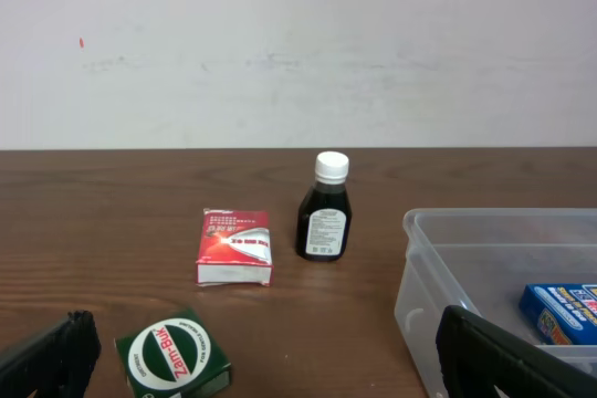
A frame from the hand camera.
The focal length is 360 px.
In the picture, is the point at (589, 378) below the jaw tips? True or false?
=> true
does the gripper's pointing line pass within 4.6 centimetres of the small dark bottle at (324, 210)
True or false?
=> false
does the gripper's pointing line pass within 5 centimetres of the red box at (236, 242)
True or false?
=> false
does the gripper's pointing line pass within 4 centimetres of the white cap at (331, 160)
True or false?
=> false
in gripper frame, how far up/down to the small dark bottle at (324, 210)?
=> down by 3 inches
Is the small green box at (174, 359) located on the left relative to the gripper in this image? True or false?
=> true
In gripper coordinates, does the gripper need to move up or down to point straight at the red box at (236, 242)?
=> down
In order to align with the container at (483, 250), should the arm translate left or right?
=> right
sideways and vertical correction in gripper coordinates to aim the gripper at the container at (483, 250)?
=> right by 7 inches, down by 4 inches
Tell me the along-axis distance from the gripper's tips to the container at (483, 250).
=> 7 inches
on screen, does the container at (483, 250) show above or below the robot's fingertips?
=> above
